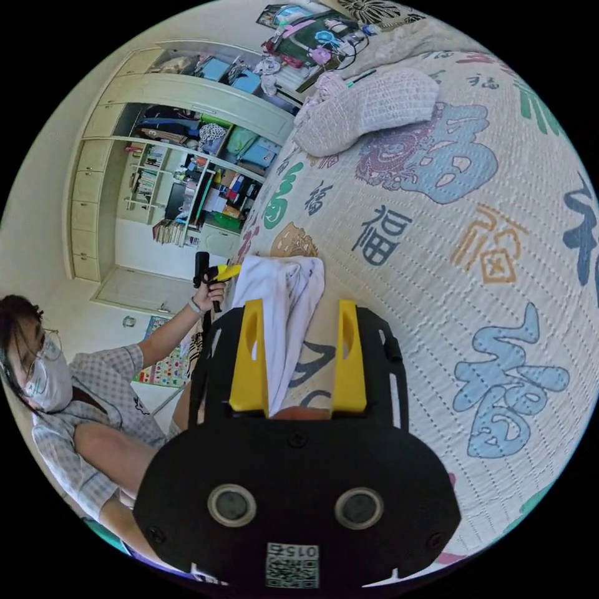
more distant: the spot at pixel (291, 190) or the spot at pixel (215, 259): the spot at pixel (215, 259)
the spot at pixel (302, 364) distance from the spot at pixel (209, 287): 0.44 meters
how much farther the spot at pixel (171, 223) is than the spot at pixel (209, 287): 1.33 meters
